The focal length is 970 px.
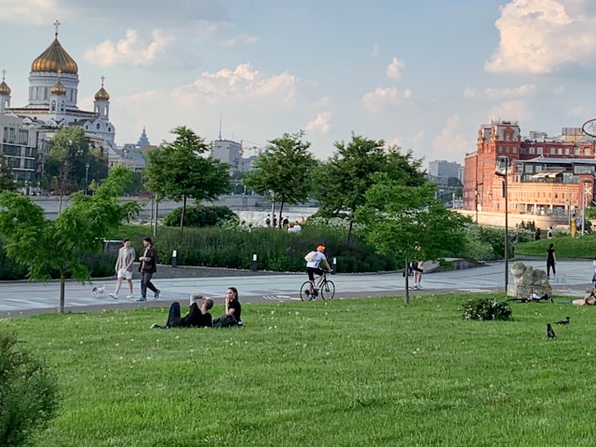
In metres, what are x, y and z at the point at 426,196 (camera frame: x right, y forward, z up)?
(3.22, 24.11, 0.66)

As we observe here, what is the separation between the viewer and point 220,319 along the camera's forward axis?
61.7ft

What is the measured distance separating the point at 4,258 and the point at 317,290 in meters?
11.5

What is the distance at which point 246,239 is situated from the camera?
40543 mm

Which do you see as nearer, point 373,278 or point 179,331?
point 179,331

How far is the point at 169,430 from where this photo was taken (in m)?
9.35

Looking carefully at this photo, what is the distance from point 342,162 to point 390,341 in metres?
32.7

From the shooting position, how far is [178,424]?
9.62 meters

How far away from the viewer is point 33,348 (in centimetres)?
1505

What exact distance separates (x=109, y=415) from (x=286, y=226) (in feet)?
130

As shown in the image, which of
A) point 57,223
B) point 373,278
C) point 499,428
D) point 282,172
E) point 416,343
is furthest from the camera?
point 282,172

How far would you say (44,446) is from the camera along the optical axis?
873 cm

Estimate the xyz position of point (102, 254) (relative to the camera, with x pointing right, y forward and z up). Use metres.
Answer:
(-7.04, 35.78, -1.12)

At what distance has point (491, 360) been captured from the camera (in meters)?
13.6

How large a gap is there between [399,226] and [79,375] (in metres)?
12.7

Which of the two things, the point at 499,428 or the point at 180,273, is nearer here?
the point at 499,428

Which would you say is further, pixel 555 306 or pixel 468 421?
pixel 555 306

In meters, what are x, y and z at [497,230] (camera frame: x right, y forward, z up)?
(12.37, 59.67, -0.44)

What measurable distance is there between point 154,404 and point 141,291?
1806 centimetres

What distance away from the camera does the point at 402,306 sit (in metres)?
24.1

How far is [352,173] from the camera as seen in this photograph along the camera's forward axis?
4747cm

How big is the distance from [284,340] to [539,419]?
697 centimetres

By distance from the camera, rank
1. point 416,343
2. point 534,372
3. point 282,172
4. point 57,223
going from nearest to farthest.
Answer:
point 534,372
point 416,343
point 57,223
point 282,172
